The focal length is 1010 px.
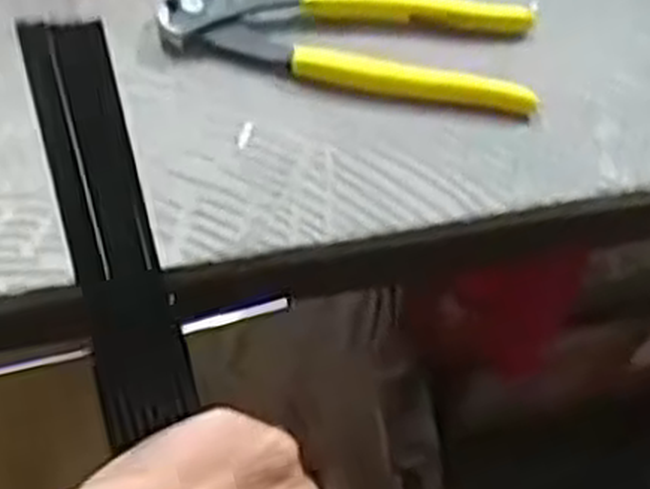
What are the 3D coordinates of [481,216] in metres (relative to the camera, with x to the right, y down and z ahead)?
(0.063, -0.011, 0.414)

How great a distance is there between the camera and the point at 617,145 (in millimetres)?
443

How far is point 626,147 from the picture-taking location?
442mm

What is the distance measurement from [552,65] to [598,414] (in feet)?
2.641

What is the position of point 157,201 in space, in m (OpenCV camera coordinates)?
(-0.067, -0.017, 0.399)

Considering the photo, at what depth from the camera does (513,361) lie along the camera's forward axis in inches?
35.77

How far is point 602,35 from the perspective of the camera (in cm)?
48.2

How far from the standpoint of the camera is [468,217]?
41.1cm

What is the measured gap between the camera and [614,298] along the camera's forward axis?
3.819 ft

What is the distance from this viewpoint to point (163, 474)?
28.6 cm

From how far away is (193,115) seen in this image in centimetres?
42.5

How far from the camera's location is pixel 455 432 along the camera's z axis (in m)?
1.255

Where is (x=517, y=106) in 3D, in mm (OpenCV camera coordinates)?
(83, -60, 445)
